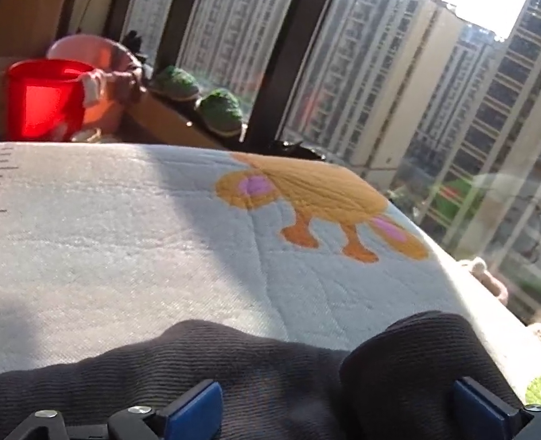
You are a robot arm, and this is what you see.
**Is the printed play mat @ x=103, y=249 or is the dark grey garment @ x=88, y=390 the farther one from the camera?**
The printed play mat.

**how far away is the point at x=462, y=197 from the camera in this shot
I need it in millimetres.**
1006 millimetres.

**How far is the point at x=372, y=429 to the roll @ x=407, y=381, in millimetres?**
25 millimetres.

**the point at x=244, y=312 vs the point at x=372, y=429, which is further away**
The point at x=244, y=312.

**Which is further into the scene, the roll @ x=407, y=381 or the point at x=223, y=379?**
The point at x=223, y=379.

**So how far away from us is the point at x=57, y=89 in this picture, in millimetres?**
1188 millimetres.

